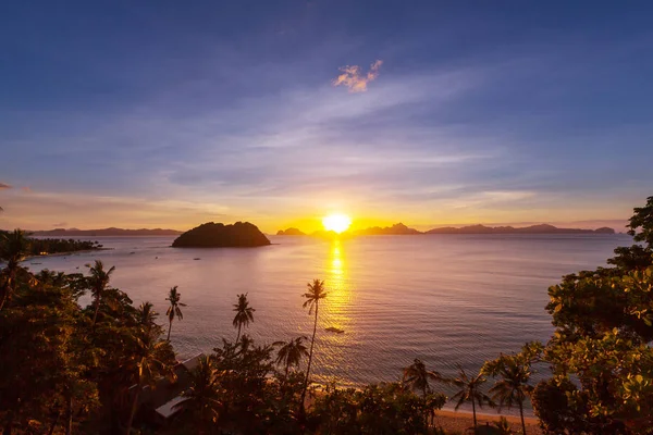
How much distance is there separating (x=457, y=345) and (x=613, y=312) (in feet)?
207

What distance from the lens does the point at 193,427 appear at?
29562mm

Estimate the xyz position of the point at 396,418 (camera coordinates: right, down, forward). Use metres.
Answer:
(7.41, 21.19, 35.12)

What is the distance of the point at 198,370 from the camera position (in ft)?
101

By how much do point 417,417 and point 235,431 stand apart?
19.7 meters

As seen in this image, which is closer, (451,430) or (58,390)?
(58,390)

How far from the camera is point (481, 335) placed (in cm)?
7619

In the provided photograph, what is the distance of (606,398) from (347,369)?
5210cm

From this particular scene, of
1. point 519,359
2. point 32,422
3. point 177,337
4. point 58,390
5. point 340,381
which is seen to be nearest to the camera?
point 519,359

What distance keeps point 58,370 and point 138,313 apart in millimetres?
24536

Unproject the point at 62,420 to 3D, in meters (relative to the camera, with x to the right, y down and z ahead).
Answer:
(-25.69, 19.76, 32.41)

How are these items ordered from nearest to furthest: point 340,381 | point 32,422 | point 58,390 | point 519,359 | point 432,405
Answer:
point 519,359 < point 58,390 < point 32,422 < point 432,405 < point 340,381

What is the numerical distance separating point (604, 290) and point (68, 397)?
3463 centimetres

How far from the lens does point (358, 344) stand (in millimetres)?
74625

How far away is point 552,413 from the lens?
38812 millimetres

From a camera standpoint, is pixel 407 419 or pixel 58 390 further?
pixel 407 419

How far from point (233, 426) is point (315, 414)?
8958mm

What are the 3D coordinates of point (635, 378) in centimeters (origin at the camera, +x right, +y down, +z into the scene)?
(755, 396, 815)

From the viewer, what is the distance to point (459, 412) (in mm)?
49500

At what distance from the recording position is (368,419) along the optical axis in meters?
33.8

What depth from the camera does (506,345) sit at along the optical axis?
70.1 meters

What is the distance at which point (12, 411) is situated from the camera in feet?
81.4

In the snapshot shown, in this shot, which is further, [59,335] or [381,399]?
[381,399]
